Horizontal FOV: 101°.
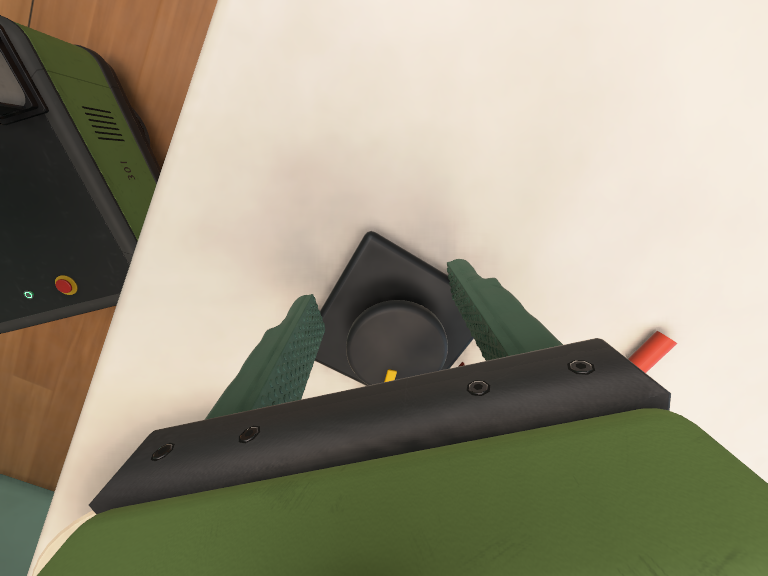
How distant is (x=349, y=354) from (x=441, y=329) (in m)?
0.059

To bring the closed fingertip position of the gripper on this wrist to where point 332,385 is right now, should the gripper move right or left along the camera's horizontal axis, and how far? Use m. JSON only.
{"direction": "left", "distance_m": 0.040}

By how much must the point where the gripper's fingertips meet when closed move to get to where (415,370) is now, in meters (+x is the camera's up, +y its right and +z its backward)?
(-0.047, 0.020, -0.016)

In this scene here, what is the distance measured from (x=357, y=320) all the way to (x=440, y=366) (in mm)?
60

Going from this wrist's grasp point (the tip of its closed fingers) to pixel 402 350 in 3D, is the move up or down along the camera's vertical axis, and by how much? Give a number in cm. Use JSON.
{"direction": "down", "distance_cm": 3.3}

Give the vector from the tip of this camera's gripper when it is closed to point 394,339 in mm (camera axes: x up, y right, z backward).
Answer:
(-26, 7, -8)

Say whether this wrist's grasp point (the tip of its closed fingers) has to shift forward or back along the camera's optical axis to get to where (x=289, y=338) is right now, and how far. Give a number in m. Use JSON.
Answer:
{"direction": "back", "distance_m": 0.049}

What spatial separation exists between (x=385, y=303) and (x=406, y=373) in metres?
0.048

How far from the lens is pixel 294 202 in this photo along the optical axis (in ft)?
0.652

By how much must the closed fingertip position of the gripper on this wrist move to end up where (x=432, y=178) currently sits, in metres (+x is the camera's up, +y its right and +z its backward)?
(0.072, 0.030, -0.009)

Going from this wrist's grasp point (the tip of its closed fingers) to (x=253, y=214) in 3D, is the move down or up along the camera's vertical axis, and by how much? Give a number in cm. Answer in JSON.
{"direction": "up", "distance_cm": 5.1}

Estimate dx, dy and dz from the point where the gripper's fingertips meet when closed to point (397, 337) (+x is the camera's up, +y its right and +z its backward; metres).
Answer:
(-0.025, 0.008, -0.007)

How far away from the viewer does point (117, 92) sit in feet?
2.493

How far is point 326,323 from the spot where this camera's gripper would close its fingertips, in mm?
54

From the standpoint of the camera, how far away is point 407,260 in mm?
203

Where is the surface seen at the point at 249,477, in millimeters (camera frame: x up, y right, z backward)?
(-36, -25, -60)

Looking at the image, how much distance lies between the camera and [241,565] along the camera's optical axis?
44 mm

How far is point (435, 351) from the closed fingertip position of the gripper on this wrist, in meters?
0.048

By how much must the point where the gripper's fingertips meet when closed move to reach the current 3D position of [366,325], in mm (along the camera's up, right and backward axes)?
(-17, -10, -4)

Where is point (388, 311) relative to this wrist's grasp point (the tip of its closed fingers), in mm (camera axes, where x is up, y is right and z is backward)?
(-9, 3, -1)
